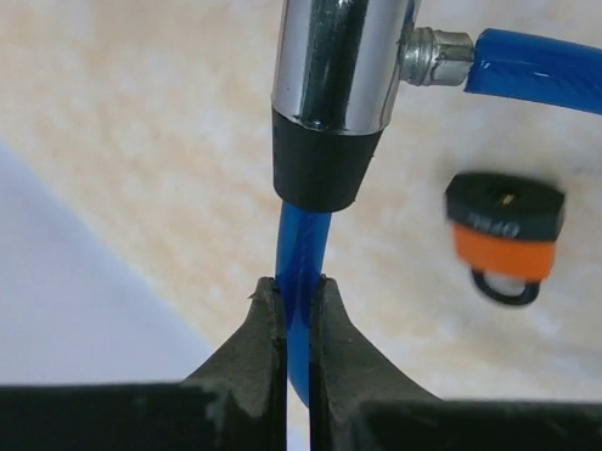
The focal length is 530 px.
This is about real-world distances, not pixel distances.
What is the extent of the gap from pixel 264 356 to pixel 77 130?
35.8cm

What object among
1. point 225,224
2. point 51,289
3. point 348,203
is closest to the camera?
point 348,203

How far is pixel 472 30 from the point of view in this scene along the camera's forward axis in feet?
0.628

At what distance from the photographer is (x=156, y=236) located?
43.5cm

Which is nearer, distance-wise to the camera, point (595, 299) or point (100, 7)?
point (595, 299)

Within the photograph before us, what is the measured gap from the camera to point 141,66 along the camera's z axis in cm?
30.6

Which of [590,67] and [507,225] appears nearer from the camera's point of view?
[590,67]

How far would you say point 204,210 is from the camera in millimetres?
369

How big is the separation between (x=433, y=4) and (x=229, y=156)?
6.22 inches

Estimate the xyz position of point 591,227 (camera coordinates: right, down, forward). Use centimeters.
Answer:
(12.0, 0.1, 21.6)

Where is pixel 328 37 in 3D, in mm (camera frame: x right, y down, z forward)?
(5, -32, 90)

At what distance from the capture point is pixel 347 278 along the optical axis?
0.329 meters

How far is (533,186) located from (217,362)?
0.547 feet

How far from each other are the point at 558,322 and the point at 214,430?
0.863ft

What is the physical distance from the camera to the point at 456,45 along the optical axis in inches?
3.73

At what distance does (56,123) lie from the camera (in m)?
0.406

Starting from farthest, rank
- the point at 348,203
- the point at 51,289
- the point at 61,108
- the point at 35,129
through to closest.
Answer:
1. the point at 51,289
2. the point at 35,129
3. the point at 61,108
4. the point at 348,203

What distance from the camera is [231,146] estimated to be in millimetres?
308

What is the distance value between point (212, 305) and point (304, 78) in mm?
386

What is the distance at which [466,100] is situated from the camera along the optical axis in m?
0.210

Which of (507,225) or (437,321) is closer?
(507,225)

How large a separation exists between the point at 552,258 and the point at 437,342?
12.1 centimetres

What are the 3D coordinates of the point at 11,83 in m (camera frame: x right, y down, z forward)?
(-0.224, -0.110, 0.404)
